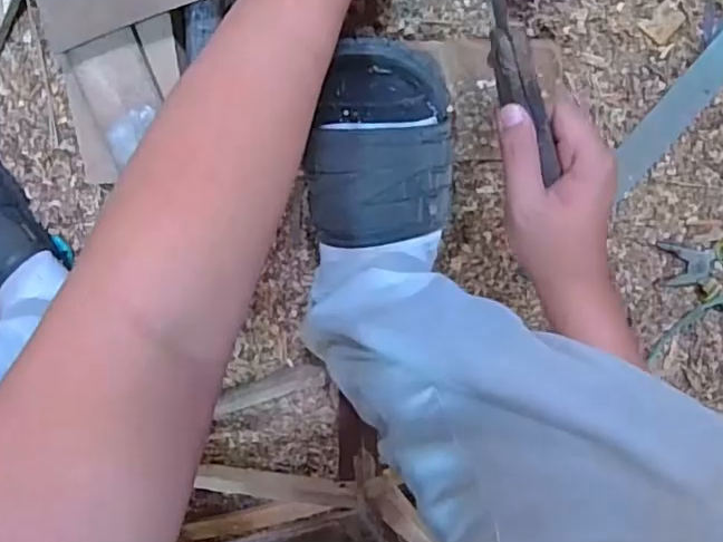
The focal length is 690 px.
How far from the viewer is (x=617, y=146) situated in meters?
0.55

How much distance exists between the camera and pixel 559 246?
15.92 inches

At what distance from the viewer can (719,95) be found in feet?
1.70

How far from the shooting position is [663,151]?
55.5cm

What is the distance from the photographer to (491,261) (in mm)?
599

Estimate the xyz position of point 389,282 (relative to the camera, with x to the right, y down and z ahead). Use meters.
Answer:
(0.018, 0.008, 0.461)

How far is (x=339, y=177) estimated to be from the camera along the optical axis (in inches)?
18.58

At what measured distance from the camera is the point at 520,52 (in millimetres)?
393

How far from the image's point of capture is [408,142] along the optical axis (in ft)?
1.54

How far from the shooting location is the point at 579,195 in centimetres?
39.9

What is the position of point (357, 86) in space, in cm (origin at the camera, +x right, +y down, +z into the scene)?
(-0.3, -12.5, 45.3)
